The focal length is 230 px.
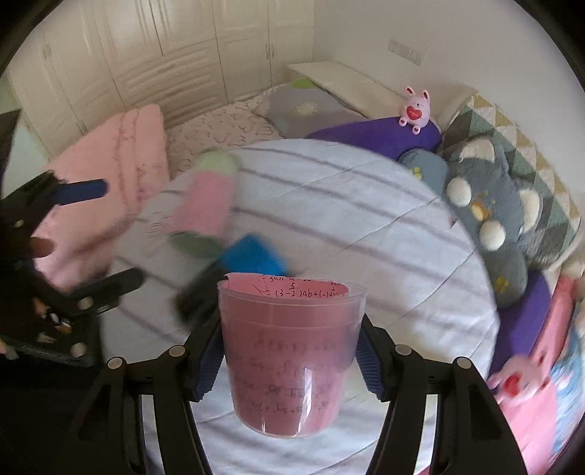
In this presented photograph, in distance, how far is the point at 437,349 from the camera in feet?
0.685

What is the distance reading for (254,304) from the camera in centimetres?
7.3

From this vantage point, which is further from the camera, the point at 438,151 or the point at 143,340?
the point at 438,151

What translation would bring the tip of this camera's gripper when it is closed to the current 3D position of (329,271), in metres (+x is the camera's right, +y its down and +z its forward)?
(0.047, -0.012, 0.129)

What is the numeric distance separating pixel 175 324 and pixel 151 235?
136 millimetres

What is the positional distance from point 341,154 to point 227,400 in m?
0.387

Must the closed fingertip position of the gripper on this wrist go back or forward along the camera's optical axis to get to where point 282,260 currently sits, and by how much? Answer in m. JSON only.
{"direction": "forward", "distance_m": 0.136}

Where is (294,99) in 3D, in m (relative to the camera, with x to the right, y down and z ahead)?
(0.031, -0.765, 0.965)

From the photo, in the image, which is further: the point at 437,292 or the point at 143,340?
the point at 437,292

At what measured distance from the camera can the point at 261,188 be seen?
31.3 cm

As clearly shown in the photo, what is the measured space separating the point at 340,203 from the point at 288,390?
267 millimetres

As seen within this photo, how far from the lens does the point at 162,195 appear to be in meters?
0.316

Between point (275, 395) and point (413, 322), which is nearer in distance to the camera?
point (275, 395)

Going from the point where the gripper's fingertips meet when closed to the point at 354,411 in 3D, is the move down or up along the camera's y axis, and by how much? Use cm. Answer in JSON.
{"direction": "down", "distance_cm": 13.3}

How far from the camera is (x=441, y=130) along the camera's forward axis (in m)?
0.658

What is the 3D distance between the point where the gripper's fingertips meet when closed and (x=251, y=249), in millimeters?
92

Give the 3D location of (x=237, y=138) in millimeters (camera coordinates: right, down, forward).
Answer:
(-260, -575, 1039)

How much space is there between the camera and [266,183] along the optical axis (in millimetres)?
318

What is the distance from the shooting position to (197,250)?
252mm

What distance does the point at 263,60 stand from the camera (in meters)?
1.331

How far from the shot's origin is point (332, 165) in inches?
13.20

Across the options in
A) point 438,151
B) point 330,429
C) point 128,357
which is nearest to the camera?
point 330,429

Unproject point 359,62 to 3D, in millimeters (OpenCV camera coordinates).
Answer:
(481, -1266, 1066)

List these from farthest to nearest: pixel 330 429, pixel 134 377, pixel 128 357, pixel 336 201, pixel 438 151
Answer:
pixel 438 151 > pixel 336 201 > pixel 128 357 > pixel 330 429 > pixel 134 377

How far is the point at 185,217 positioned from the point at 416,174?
0.712 m

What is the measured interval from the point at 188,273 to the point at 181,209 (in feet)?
0.259

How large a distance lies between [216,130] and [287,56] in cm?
105.9
